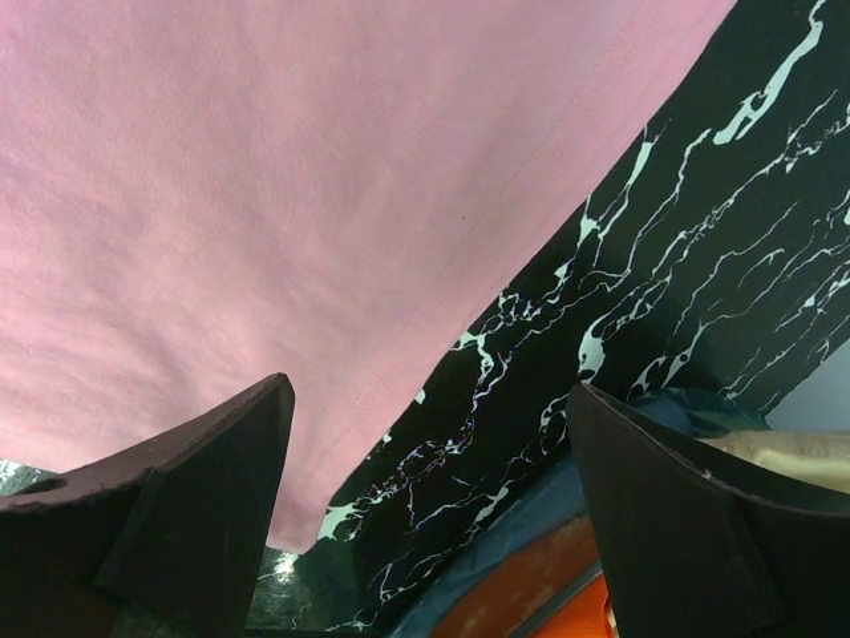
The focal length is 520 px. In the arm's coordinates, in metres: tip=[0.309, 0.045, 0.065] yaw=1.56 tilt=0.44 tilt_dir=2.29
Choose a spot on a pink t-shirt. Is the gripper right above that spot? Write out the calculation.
Pink t-shirt: at (253, 189)
Where the gripper would land: (374, 298)
Gap right in the image ≈ -0.035 m
Gap up in the image ≈ 0.047 m
Image right, in the arm's axes = (cos(yaw), sin(yaw)) = (cos(1.56), sin(1.56)) = (0.011, 1.000)
Image up, in the arm's axes = (-sin(yaw), cos(yaw)) = (-1.000, 0.011)
Move = gap right × image right + gap up × image up = -0.035 × (0.011, 1.000) + 0.047 × (-1.000, 0.011) = (-0.047, -0.034) m
Target = tip + move = (0.309, 0.045) + (-0.047, -0.034) = (0.262, 0.011) m
Length of the move = √((-0.047)² + (-0.034)²) = 0.058 m
Lined up (within 0.02 m)? 0.058 ≥ 0.02, so no
